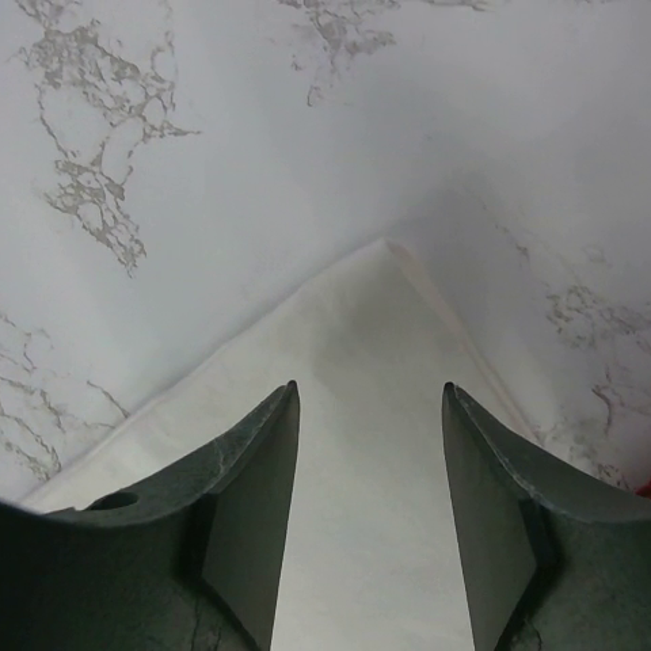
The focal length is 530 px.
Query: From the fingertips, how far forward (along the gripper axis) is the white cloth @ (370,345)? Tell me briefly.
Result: That'd be 26 millimetres.
